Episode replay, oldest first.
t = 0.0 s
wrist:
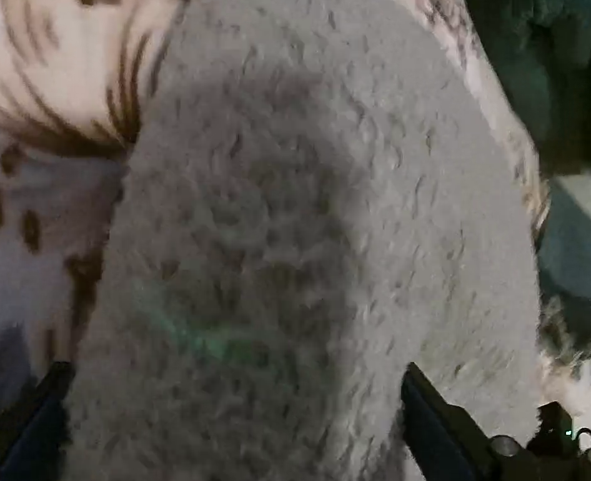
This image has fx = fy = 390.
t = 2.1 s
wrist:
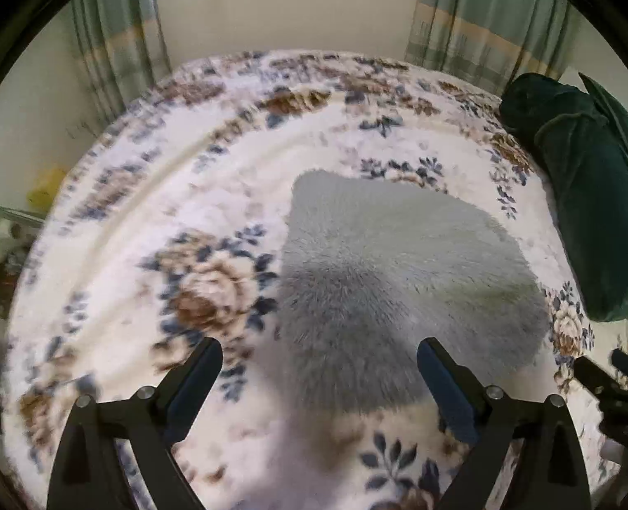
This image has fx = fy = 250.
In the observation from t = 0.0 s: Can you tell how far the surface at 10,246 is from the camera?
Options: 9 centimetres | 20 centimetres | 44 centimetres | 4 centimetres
9 centimetres
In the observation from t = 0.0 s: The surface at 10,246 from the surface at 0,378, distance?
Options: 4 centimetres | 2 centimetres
4 centimetres
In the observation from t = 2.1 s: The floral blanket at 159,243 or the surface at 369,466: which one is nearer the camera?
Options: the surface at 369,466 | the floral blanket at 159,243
the surface at 369,466
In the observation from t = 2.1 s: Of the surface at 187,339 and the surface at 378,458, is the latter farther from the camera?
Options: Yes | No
No
